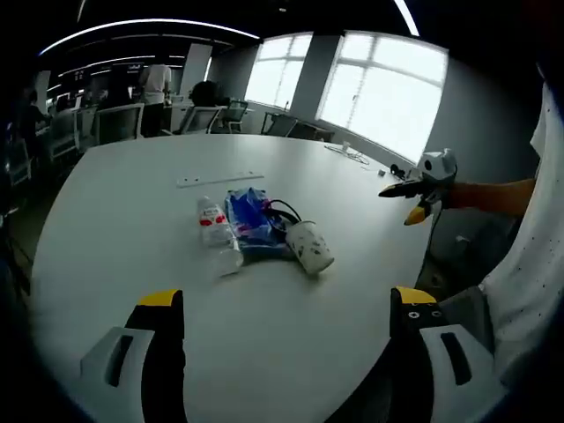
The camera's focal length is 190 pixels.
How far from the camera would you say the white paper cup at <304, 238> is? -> 32.1 cm
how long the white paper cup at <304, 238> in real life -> 9.4 cm
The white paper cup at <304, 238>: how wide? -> 5.4 cm
